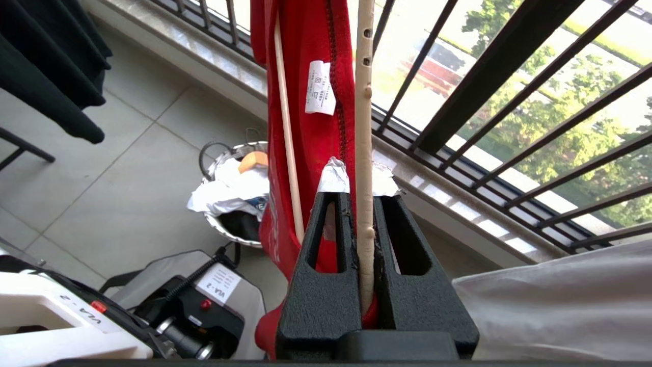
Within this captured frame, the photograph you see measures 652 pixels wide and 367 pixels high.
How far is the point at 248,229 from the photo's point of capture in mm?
882

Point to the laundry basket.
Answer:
(224, 225)
